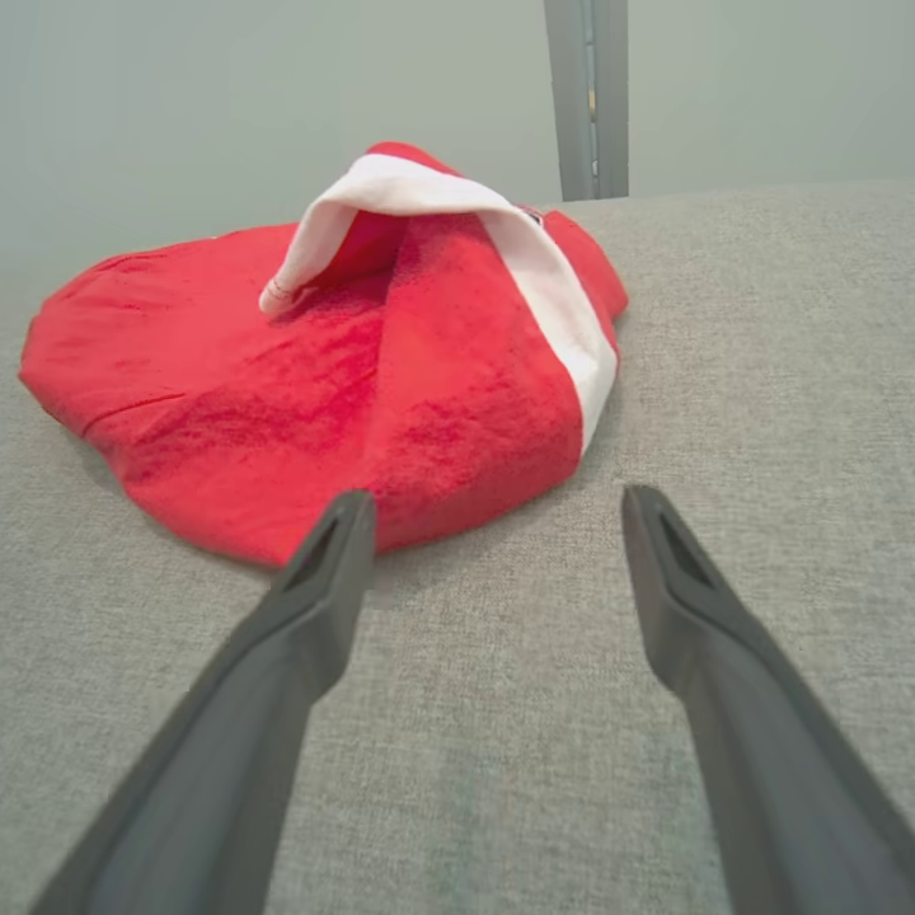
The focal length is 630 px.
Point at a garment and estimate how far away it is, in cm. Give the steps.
Position in the image: (233, 383)
Edge pixels: (112, 470), (607, 258)
Span in the image = √((607 − 112)² + (470 − 258)²) = 538 px
Physical span ≈ 19.8 cm
Depth = focal length × physical span / span in the image = 630 × 19.8 / 538 = 23.2 cm
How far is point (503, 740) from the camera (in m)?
0.150
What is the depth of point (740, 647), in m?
0.074
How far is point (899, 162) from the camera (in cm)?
61.0
